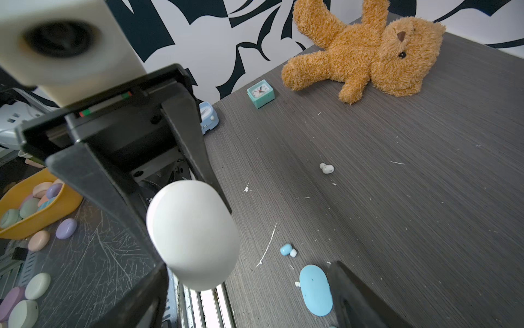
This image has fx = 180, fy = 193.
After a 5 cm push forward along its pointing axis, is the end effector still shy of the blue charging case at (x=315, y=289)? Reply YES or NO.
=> YES
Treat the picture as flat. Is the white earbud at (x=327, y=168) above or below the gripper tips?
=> Above
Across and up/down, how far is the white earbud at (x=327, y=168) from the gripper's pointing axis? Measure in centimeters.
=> Right: 15.5 cm, down: 7.9 cm
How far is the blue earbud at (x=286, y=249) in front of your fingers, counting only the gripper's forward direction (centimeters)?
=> 15.5 cm
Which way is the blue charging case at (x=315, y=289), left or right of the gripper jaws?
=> Right
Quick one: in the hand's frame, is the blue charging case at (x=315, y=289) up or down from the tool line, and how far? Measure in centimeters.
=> Down: 17.9 cm
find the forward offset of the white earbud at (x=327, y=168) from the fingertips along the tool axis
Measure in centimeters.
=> 25.6 cm
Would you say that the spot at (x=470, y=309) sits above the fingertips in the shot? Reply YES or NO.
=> NO
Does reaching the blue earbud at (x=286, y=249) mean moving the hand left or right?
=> Right
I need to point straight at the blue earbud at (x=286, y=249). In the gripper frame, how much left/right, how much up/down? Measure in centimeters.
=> Right: 6.3 cm, down: 17.2 cm
